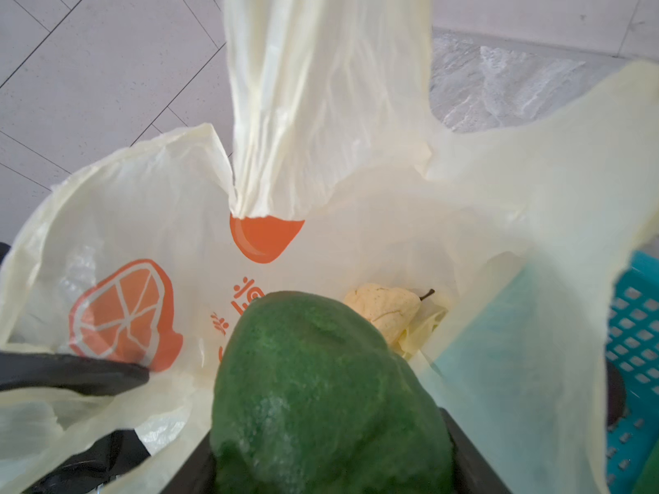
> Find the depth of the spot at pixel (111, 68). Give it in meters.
Close to 0.431 m.
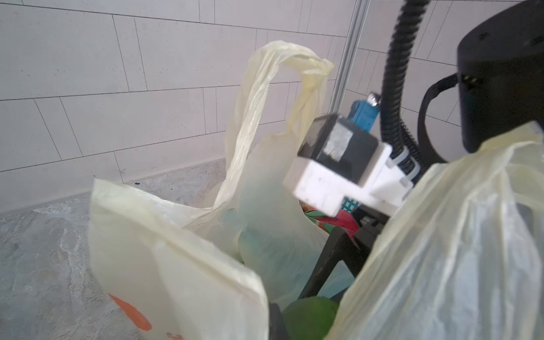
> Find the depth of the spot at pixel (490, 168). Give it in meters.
Close to 0.074 m.
